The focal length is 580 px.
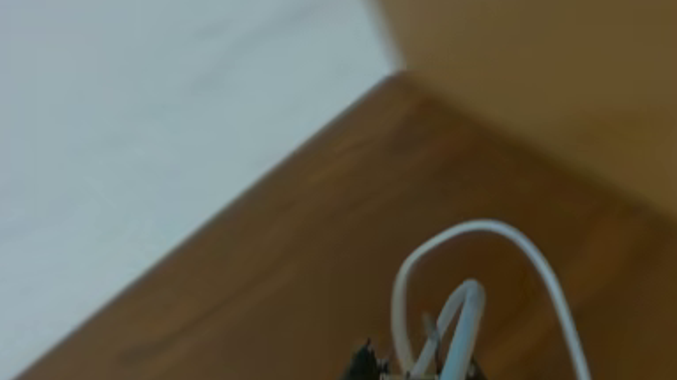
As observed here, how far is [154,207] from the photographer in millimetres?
562

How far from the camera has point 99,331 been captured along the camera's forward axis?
1.833ft

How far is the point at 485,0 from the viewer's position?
1.387 ft

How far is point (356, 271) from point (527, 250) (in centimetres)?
14.4

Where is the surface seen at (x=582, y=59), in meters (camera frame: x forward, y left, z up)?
(0.378, -0.167, 0.090)

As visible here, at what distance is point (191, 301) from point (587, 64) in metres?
0.391

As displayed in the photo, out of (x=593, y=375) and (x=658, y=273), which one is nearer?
(x=593, y=375)

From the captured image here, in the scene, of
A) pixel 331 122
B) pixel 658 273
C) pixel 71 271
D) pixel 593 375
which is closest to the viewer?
pixel 593 375

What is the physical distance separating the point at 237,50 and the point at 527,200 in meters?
0.292

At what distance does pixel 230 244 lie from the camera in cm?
56.7

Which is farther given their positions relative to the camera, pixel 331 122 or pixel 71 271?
pixel 331 122

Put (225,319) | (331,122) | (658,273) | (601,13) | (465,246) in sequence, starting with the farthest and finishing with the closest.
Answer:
(331,122), (225,319), (465,246), (658,273), (601,13)

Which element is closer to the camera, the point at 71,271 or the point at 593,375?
the point at 593,375

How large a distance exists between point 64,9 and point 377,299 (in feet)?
1.056

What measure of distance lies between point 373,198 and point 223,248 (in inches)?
6.05

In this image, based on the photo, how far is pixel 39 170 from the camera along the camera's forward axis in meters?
0.488

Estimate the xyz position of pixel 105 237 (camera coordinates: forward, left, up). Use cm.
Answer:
(54.8, 21.1, -4.4)

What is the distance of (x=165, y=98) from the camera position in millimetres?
517

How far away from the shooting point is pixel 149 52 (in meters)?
0.492

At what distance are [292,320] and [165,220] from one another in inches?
6.95

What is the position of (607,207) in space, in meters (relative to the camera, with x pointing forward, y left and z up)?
(0.438, -0.215, -0.014)

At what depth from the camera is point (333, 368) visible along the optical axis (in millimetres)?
442

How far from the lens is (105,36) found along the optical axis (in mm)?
468
